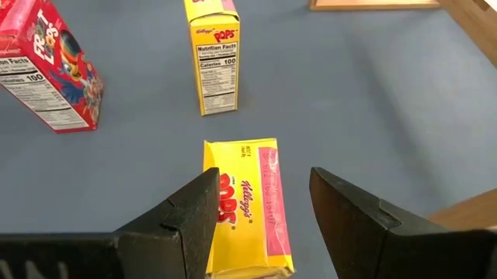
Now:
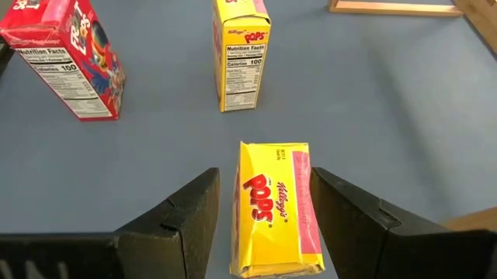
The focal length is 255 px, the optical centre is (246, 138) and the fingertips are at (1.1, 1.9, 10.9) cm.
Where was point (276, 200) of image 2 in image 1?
[240, 200]
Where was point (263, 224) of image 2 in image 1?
[226, 226]
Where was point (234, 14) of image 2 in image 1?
[200, 13]
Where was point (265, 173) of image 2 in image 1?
[228, 171]
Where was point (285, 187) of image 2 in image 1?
[250, 186]
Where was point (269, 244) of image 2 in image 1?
[231, 247]
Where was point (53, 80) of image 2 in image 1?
[20, 91]
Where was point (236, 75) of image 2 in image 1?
[211, 76]
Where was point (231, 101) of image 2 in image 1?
[210, 104]
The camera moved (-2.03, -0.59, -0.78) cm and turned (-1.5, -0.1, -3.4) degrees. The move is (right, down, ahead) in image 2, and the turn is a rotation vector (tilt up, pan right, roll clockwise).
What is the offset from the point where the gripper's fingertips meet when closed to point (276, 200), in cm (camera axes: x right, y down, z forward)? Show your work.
Match in image 1: (240, 200)
Lens distortion: small
Corrected for the turn = (240, 200) rotated by (1.5, 0.1, 3.4) degrees = (237, 193)
Parallax in x = 237 - 276 = -39 px
Pixels from centre = 237 - 246 = -9 px
Depth = (focal length × move right - pixels from centre × move ahead) / parallax = (255 × (-2.03) - (-9) × (-0.78)) / (-39) = (-517.65 - 7.02) / (-39) = -524.67 / (-39) = 13.5 cm
Right of the camera = (x - centre x) × depth / focal length = (276 - 246) × 13.5 / 255 = 1.6 cm
Down from the camera = (y - centre y) × depth / focal length = (200 - 138) × 13.5 / 255 = 3.3 cm
From the fingertips = (right, down, depth) - fingertips = (1.6, 3.3, 13.5) - (1.1, 1.9, 10.9) = (0.5, 1.4, 2.6) cm
Between the fingers? no
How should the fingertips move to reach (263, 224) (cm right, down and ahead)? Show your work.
Match in image 1: (226, 226)
Lens distortion: small
Corrected for the turn = (226, 226) rotated by (1.5, 0.1, 3.4) degrees = (222, 217)
Parallax in x = 222 - 263 = -41 px
Pixels from centre = 222 - 246 = -24 px
Depth = (focal length × move right - pixels from centre × move ahead) / parallax = (255 × (-2.03) - (-24) × (-0.78)) / (-41) = (-517.65 - 18.72) / (-41) = -536.37 / (-41) = 13.1 cm
Right of the camera = (x - centre x) × depth / focal length = (263 - 246) × 13.1 / 255 = 0.9 cm
Down from the camera = (y - centre y) × depth / focal length = (224 - 138) × 13.1 / 255 = 4.4 cm
From the fingertips = (right, down, depth) - fingertips = (0.9, 4.4, 13.1) - (1.1, 1.9, 10.9) = (-0.2, 2.5, 2.2) cm
Between the fingers? no
